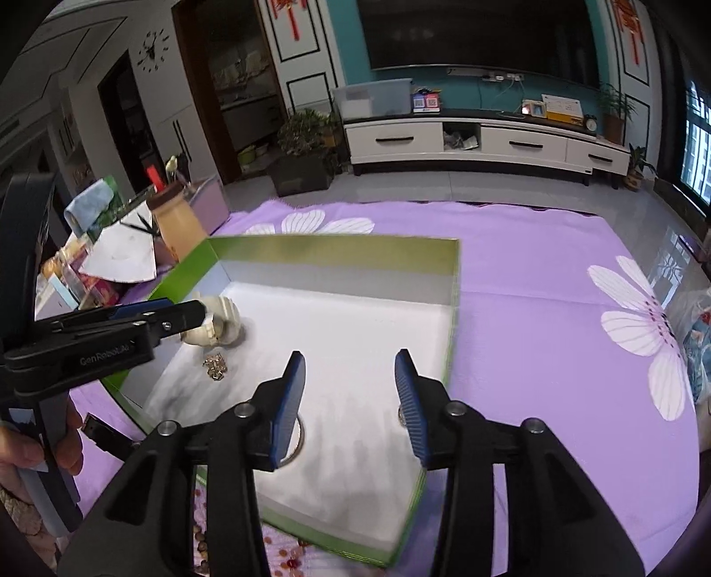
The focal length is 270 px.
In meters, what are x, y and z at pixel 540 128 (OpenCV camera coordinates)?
(1.133, -0.958, 1.131)

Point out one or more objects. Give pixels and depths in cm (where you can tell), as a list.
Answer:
- brooch (216,366): 22.7 cm
- ring (401,415)
- watch (220,329): 23.0 cm

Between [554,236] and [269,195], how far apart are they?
6.138 ft

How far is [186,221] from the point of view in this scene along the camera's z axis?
34.4 cm

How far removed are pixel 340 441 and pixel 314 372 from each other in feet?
0.21

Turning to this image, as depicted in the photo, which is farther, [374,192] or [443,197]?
[374,192]

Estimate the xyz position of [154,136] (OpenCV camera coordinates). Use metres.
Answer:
(-2.167, -1.679, 2.069)

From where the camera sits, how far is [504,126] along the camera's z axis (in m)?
1.22

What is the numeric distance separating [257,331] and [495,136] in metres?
1.69

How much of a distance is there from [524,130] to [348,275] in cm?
167.8

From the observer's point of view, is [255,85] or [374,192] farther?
[255,85]

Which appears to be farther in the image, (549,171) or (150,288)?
(549,171)

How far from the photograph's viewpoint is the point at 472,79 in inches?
50.54

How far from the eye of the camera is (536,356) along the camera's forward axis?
0.18 meters

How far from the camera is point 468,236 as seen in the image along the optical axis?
0.32 metres

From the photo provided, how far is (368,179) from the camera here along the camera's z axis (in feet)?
5.49

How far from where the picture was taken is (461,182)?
4.714ft

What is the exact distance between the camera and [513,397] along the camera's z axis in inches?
6.45
